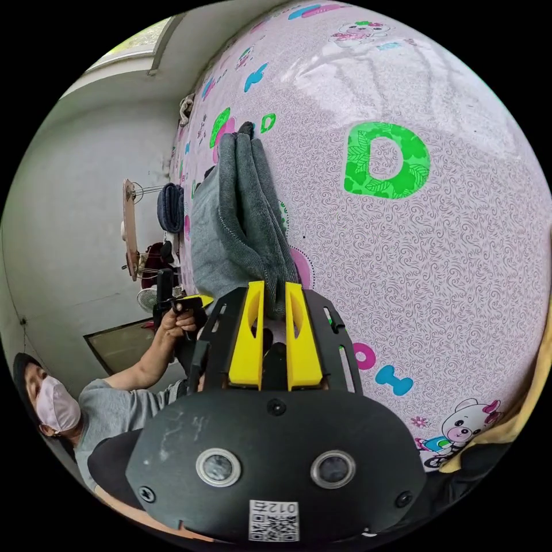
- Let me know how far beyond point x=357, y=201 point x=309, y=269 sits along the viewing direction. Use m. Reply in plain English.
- My estimate is 0.058 m.
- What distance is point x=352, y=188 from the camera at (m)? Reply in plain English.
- 0.125 m, roughly.
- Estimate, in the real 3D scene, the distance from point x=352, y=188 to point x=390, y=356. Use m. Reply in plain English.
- About 0.164 m apart.
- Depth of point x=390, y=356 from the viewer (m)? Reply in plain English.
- 0.124 m, roughly.
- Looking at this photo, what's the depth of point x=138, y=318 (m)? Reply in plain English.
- The camera is 1.401 m from point x=138, y=318.
